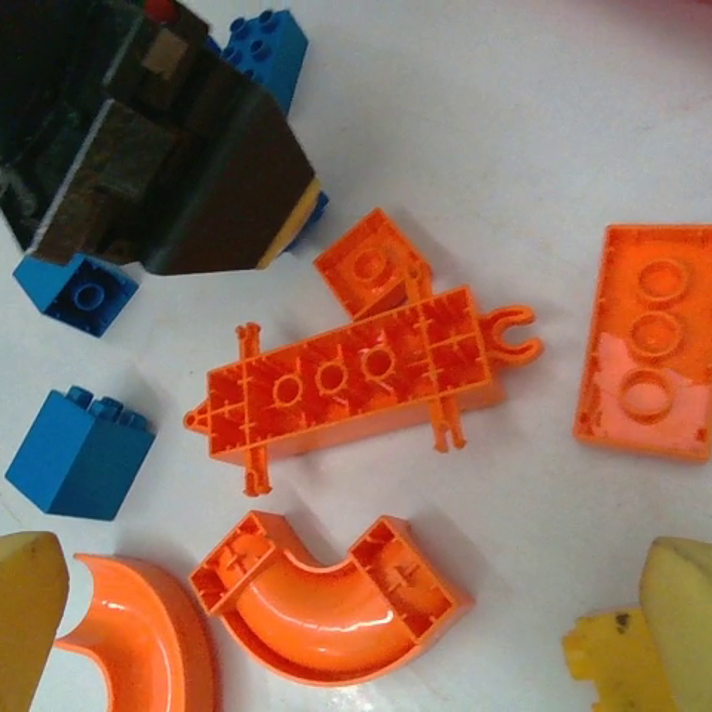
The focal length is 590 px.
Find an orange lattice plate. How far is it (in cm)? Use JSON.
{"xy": [349, 371], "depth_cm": 18.1}
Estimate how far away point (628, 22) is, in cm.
20.3
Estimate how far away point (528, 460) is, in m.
0.17
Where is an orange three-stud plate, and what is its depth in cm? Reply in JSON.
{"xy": [653, 338], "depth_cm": 15.8}
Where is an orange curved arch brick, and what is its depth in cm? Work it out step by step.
Position in the image: (327, 594)
Edge pixels: (252, 513), (401, 662)
Apparent size = sqrt((401 - 252)^2 + (662 - 513)^2) = 211 px
Physical size ≈ 6.1 cm
Distance from the camera = focal length * physical size / apparent size = 590 * 6.1 / 211 = 17.1 cm
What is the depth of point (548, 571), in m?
0.16
